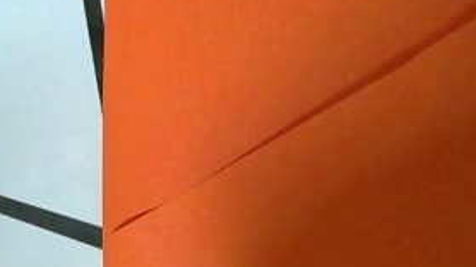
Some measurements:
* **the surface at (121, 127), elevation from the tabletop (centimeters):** 0.0
